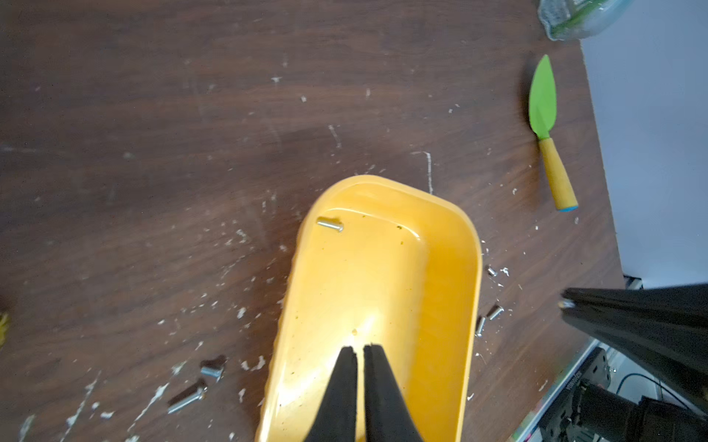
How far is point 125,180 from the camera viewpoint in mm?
166

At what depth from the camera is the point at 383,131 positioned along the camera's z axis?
0.842 feet

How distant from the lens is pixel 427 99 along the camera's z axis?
28.4 cm

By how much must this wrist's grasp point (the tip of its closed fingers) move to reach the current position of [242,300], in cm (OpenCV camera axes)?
(-9.0, 1.0, 10.0)

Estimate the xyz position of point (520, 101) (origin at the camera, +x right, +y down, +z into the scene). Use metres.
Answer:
(0.239, -0.159, 0.361)

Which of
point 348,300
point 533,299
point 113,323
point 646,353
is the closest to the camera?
point 646,353

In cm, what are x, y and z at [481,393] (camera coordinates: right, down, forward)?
(15.8, 20.7, 31.3)

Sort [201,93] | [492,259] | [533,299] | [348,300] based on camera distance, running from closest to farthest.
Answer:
[201,93]
[348,300]
[492,259]
[533,299]

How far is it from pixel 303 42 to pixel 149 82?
124mm

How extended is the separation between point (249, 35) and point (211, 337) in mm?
225

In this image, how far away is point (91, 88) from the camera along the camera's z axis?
160 mm

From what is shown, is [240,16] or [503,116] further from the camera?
[503,116]

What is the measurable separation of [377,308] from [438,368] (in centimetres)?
7.6

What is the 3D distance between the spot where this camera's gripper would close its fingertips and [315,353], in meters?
0.14

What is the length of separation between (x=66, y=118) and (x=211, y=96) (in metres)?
0.08

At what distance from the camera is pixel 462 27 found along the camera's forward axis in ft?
1.02

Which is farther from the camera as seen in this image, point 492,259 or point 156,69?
point 492,259

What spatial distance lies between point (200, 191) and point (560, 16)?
553 mm

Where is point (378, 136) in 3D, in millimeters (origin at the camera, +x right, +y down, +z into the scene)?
(22, -78, 254)

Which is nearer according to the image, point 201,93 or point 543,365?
point 201,93

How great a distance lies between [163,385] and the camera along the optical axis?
0.17m

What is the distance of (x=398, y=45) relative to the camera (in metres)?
0.27

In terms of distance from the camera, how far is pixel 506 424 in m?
0.33

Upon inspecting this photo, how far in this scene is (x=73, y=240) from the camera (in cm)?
15.5

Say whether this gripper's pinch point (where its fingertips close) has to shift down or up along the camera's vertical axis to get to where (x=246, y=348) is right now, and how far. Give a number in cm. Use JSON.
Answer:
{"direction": "down", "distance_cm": 4.6}

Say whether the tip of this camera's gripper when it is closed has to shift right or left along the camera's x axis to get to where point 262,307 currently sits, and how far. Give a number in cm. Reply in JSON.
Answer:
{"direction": "left", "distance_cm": 7.7}
